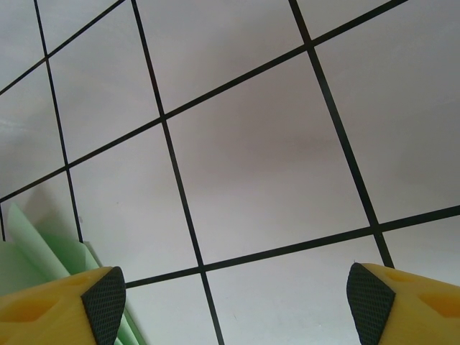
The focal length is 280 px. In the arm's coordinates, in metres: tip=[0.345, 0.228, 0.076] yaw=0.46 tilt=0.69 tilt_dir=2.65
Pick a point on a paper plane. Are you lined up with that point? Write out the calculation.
Paper plane: at (44, 251)
Going straight down, the gripper lands at: (287, 248)
Error right in the picture ~ -0.205 m
Error up in the picture ~ -0.015 m
Picture right, in the arm's axes = (cos(yaw), sin(yaw)) = (cos(0.46), sin(0.46)) = (0.896, 0.444)
Picture up, in the arm's axes = (-sin(yaw), cos(yaw)) = (-0.444, 0.896)
Move = error right * picture right + error up * picture up = -0.205 * (0.896, 0.444) + (-0.015) * (-0.444, 0.896) = (-0.177, -0.104) m
Goal = tip + move = (0.345, 0.228) + (-0.177, -0.104) = (0.168, 0.124) m
Length of the move = sqrt((-0.177)**2 + (-0.104)**2) = 0.205 m
Lined up (within 0.02 m)? 0.205 >= 0.02, so no
